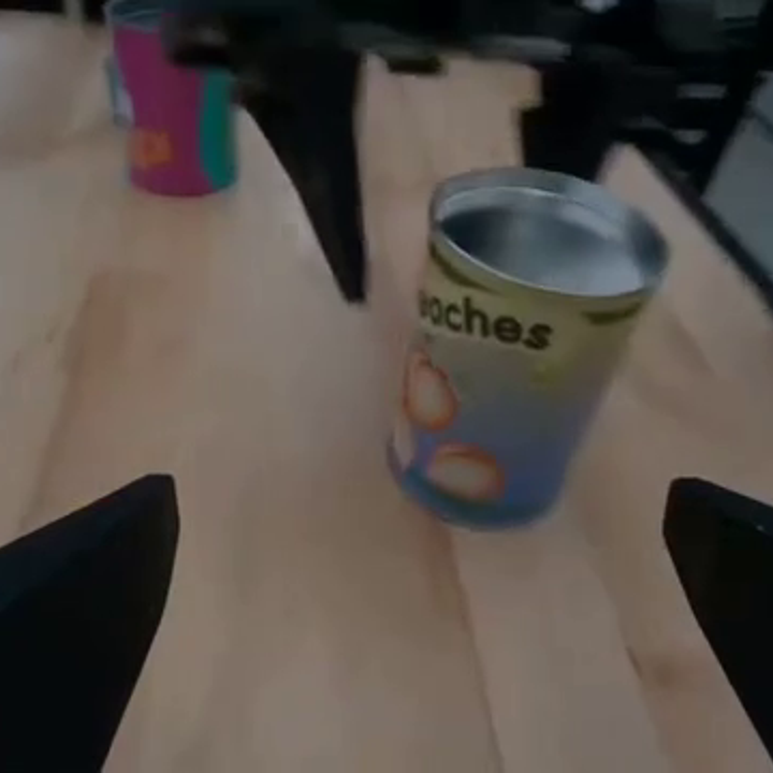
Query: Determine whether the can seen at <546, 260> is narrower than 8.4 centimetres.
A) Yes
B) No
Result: A
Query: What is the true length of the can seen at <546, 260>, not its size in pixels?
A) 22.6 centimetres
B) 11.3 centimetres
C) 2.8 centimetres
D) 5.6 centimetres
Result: B
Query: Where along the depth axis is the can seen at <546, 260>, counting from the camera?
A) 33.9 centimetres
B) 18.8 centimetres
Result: B
